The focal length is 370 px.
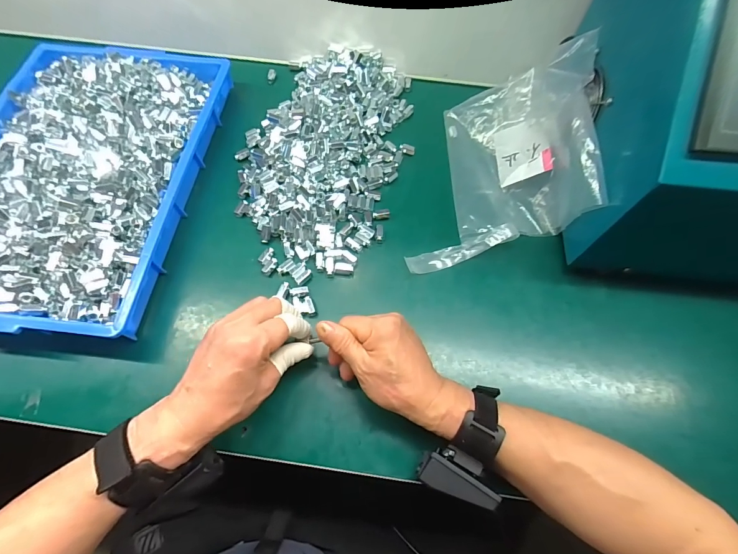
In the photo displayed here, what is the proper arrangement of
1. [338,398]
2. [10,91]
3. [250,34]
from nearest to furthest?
[338,398]
[10,91]
[250,34]

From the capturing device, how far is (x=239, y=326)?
309 mm

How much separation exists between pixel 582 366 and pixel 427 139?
14.22 inches

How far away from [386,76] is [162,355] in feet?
1.628

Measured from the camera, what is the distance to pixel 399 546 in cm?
46.4

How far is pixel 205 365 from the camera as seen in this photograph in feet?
0.992

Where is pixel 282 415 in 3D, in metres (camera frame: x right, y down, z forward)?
(-0.088, 0.141, 0.374)

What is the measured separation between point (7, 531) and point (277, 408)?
202 mm

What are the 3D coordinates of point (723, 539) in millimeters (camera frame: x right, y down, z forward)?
(253, 187, 261)

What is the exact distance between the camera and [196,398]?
0.293 metres

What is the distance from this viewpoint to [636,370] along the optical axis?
0.398 m

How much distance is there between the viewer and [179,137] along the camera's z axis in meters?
0.466

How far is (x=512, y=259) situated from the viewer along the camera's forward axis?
45.7cm

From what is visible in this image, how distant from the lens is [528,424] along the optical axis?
12.56 inches

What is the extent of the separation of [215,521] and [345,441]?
0.259 m

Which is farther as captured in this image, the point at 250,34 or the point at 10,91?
the point at 250,34

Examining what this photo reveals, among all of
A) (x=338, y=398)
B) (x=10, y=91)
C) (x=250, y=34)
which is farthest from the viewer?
(x=250, y=34)

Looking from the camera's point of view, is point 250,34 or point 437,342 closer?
point 437,342

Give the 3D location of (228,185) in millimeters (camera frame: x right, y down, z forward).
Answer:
(-189, -123, 490)

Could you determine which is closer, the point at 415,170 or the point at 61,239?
the point at 61,239

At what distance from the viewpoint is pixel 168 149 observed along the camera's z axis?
0.457 m

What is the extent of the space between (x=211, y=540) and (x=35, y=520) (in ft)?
0.891

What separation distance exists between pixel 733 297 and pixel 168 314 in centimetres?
75.9
